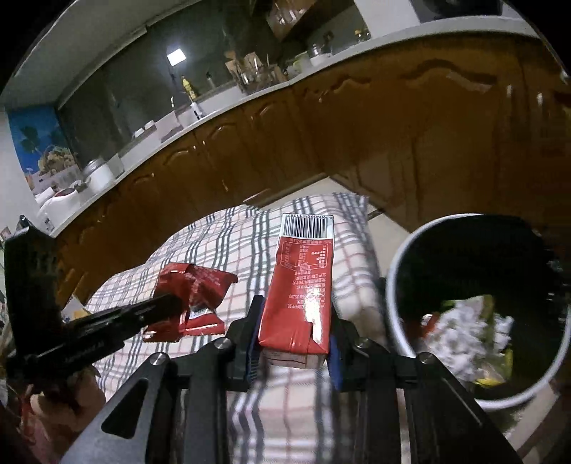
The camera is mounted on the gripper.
What's the 3D distance the plaid cloth at (228,235) to the red carton at (303,288)?
(a) 70.4 cm
(b) 15.3 cm
(c) 32.8 cm
(d) 151.1 cm
Answer: c
Tell me how far into the scene the point at (417,96) sits, measured from the camera.
(a) 16.2 cm
(b) 10.2 cm
(c) 25.9 cm
(d) 41.2 cm
Answer: d
Depth estimate for the plaid cloth at (228,235), please.
(a) 86.6 cm
(b) 18.8 cm
(c) 40.4 cm
Answer: c
Work out how far the red carton at (303,288) is from the camera's viewpoint.
(a) 10.2 cm
(b) 1.2 cm
(c) 5.0 cm
(d) 2.5 cm
Answer: a
Is the white bin at (392,285) less than 7 cm from the camera?
(a) No
(b) Yes
Answer: a
Depth estimate for the point at (141,294), please.
(a) 126.6 cm
(b) 38.4 cm
(c) 69.7 cm
Answer: b
please estimate depth for the point at (446,89)
(a) 30.9 cm
(b) 14.4 cm
Answer: a
